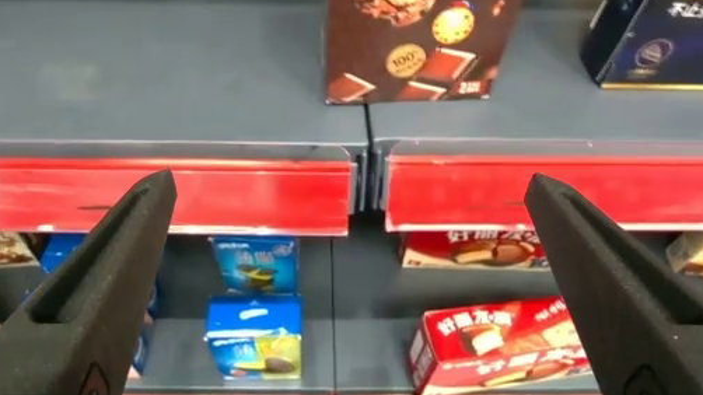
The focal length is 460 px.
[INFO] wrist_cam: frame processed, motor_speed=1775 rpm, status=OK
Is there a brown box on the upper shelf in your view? Yes, there is.
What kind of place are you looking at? It looks like store-style shelving with dark grey shelves stocked with packaged goods.
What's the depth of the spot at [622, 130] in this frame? around 10.2 inches
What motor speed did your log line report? 1775 rpm
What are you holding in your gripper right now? I'm not holding anything; the gripper's fingers are open and empty.
